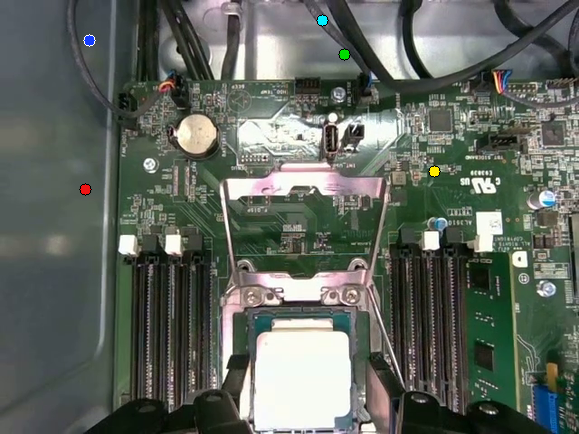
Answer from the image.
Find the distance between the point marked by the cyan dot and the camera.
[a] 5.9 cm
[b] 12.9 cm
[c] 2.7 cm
b
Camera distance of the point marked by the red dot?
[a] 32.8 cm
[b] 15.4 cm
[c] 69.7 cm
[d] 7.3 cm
b
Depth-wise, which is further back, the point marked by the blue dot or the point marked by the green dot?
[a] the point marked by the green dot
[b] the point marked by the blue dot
a
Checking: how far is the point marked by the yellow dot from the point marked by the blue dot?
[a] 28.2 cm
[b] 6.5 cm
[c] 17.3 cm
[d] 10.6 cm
c
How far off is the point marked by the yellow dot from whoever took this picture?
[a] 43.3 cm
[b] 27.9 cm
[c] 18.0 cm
c
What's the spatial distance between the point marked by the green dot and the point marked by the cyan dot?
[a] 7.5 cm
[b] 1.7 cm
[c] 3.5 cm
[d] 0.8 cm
a
